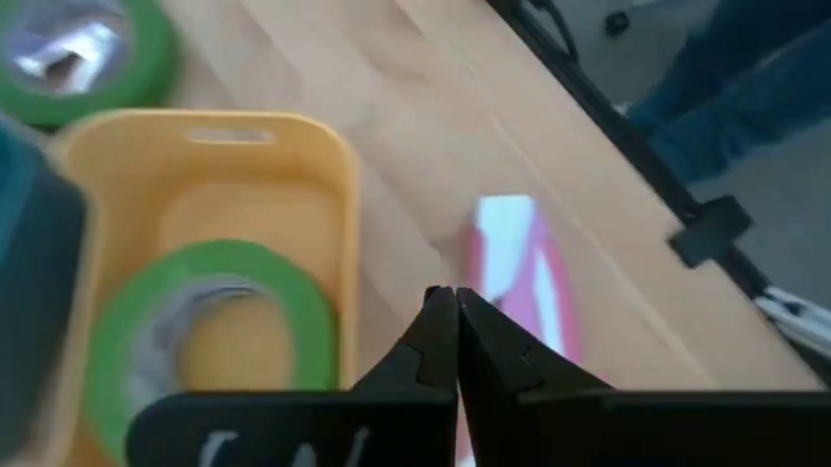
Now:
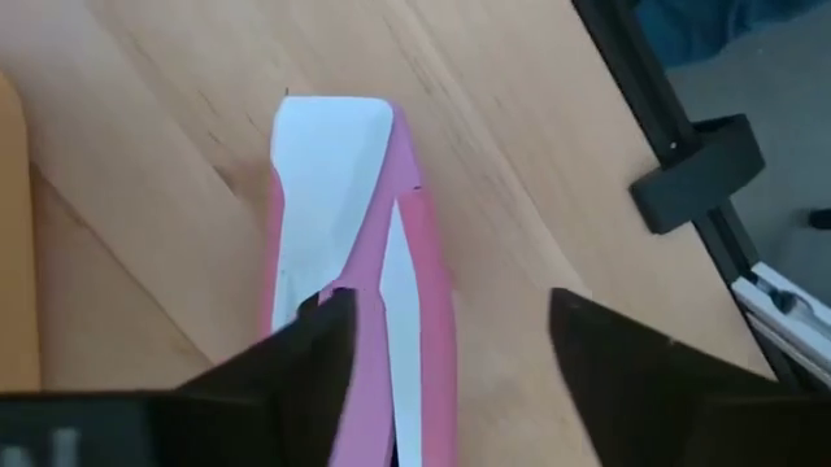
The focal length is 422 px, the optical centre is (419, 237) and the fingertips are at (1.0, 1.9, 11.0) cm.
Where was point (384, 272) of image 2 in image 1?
[535, 283]
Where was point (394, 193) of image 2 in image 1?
[537, 242]
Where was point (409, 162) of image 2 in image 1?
[543, 227]
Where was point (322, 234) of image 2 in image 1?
[504, 263]
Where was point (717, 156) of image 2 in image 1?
[719, 219]
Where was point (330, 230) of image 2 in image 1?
[507, 261]
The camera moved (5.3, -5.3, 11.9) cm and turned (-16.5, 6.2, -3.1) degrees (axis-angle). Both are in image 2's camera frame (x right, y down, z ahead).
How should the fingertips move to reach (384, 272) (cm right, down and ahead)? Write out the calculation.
Match in image 1: (535, 283)
Lens distortion: small
Without the rotation = (535, 283) rotated by (16.5, -6.2, 3.1) degrees = (488, 166)
Parallax in y = 166 - 272 = -106 px
Pixels from centre = 166 - 237 = -71 px
Depth = (focal length · move down - pixels from centre · move ahead) / parallax = (422 · (-5.3) - (-71) · 11.9) / (-106) = (-2236.6 - (-844.9)) / (-106) = -1391.7 / (-106) = 13.1 cm
Right of the camera = (x - centre x) · depth / focal length = (384 - 419) · 13.1 / 422 = -1.1 cm
Down from the camera = (y - centre y) · depth / focal length = (272 - 237) · 13.1 / 422 = 1.1 cm
From the fingertips = (right, down, depth) - fingertips = (-1.1, 1.1, 13.1) - (1.0, 1.9, 11.0) = (-2.1, -0.8, 2.1) cm
Would the fingertips close on that exact spot? no
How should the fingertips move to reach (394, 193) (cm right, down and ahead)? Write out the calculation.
Match in image 1: (537, 242)
Lens distortion: small
Without the rotation = (537, 242) rotated by (16.5, -6.2, 3.1) degrees = (495, 124)
Parallax in x = 495 - 394 = 101 px
Pixels from centre = 495 - 419 = 76 px
Depth = (focal length · move right - pixels from centre · move ahead) / parallax = (422 · 5.3 - 76 · 11.9) / 101 = (2236.6 - 904.4) / 101 = 1332.2 / 101 = 13.2 cm
Right of the camera = (x - centre x) · depth / focal length = (394 - 419) · 13.2 / 422 = -0.8 cm
Down from the camera = (y - centre y) · depth / focal length = (193 - 237) · 13.2 / 422 = -1.4 cm
From the fingertips = (right, down, depth) - fingertips = (-0.8, -1.4, 13.2) - (1.0, 1.9, 11.0) = (-1.8, -3.3, 2.2) cm
Would the fingertips close on that exact spot? no
